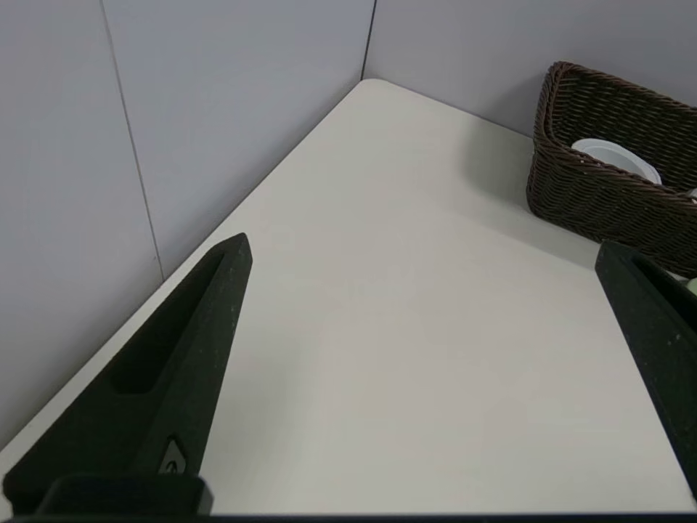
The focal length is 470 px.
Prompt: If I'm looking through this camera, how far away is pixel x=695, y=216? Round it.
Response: 0.39 m

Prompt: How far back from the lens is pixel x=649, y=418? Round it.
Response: 0.35 m

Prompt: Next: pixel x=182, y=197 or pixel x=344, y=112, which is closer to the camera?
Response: pixel x=182, y=197

